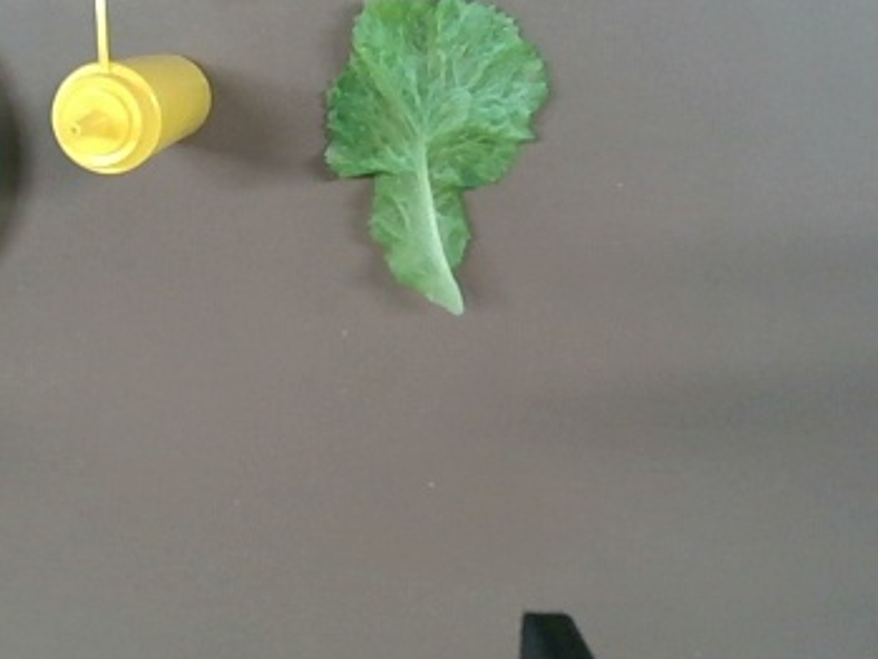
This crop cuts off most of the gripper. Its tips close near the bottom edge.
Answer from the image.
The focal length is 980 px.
fingertip-to-green lettuce leaf lateral offset (millimetres): right by 82
end effector to the green lettuce leaf axial (millimetres): 373
remaining fingertip advance to the yellow squeeze bottle (millimetres): 254
the green lettuce leaf above/below tool axis (wrist cam) (millimetres): up by 105
Image up/down needed from the gripper axis for the yellow squeeze bottle: up
